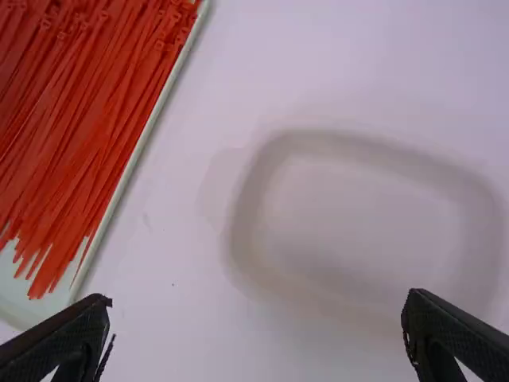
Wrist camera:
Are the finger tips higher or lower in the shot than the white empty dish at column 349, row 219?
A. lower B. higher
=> A.
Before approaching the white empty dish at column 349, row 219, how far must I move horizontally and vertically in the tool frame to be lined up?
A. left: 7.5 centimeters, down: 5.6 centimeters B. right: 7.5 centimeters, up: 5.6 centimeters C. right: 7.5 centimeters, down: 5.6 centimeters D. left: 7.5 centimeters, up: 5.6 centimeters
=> C.
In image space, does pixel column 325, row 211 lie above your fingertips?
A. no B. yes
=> B.
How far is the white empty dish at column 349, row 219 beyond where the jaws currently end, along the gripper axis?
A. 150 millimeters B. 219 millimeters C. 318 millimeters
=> A.
